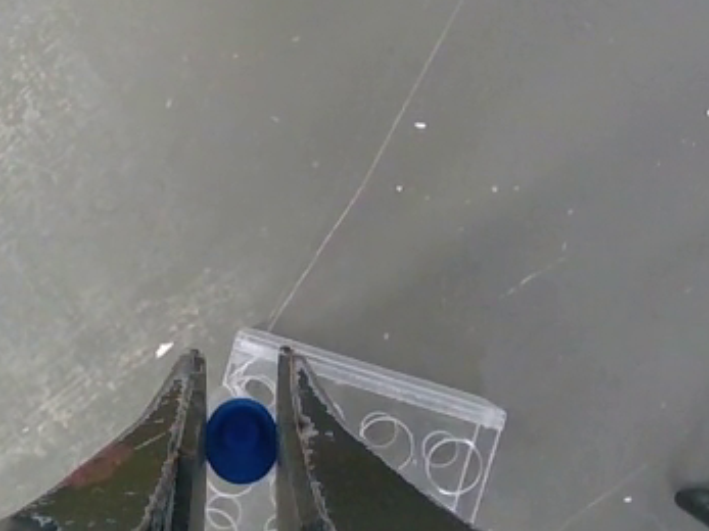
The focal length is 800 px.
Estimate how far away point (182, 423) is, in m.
0.107
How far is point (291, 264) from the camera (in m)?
0.251
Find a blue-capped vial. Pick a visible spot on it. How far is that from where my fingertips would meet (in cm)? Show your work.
Where the fingertips would meet: pixel (247, 373), depth ≈ 14.9 cm
Blue-capped vial: pixel (238, 440), depth ≈ 12.9 cm
Ahead = object depth − fingertip depth = 12.9 − 14.9 = -2.0 cm
Right of the fingertips ≈ -0.1 cm
Down from the fingertips ≈ 0.8 cm
Total distance = √(ahead² + right² + down²) = √((-2.0)² + (-0.1)² + 0.8²) = 2.2 cm
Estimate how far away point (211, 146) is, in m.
0.255
